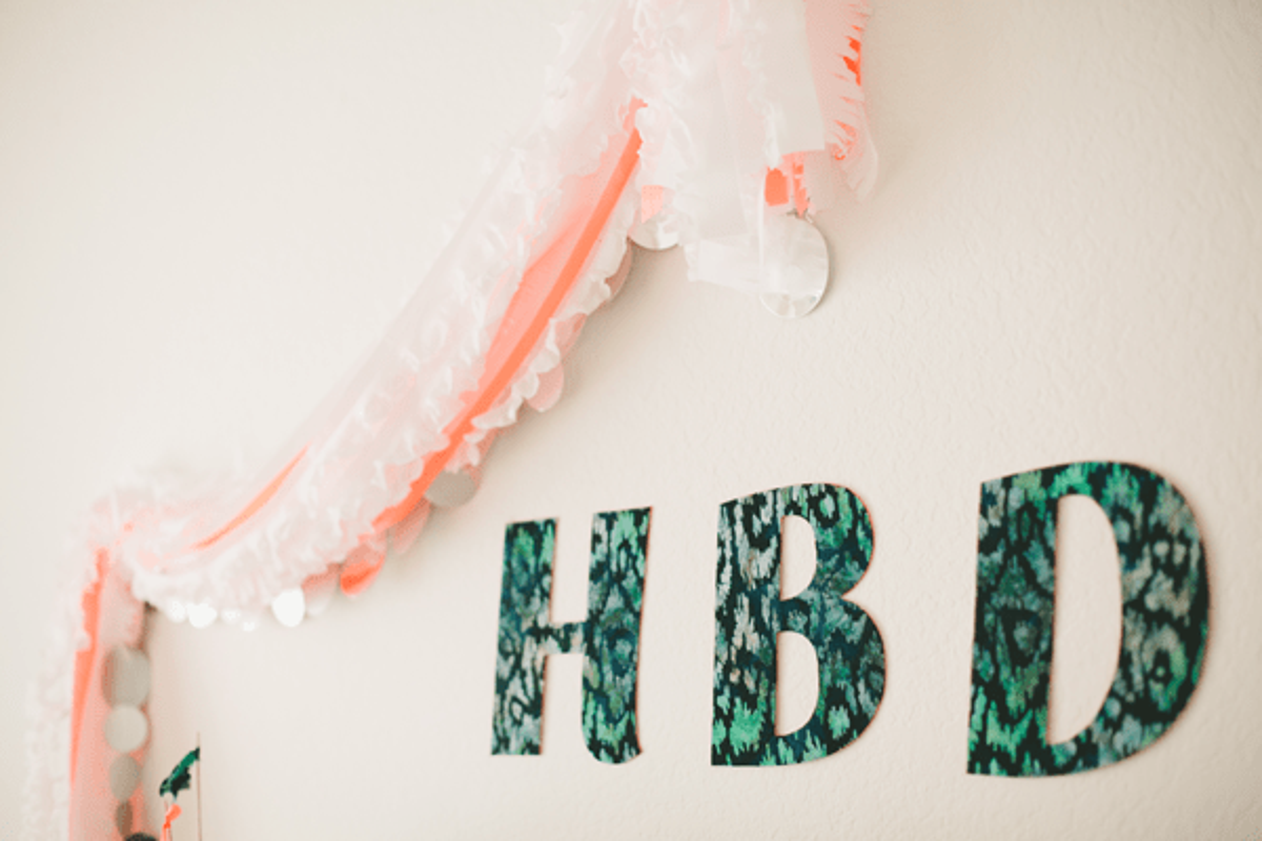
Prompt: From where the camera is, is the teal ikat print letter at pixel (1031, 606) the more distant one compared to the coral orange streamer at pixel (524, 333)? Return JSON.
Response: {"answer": false}

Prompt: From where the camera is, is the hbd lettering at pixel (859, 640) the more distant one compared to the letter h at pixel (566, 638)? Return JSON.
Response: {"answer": false}

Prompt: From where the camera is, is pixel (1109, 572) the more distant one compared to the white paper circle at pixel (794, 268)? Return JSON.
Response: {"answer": false}

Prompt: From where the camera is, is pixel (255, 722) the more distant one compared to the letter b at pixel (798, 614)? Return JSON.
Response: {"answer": true}

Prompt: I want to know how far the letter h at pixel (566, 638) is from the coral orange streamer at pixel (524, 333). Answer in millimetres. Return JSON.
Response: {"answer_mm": 258}

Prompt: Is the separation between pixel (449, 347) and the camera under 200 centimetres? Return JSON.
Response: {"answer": true}

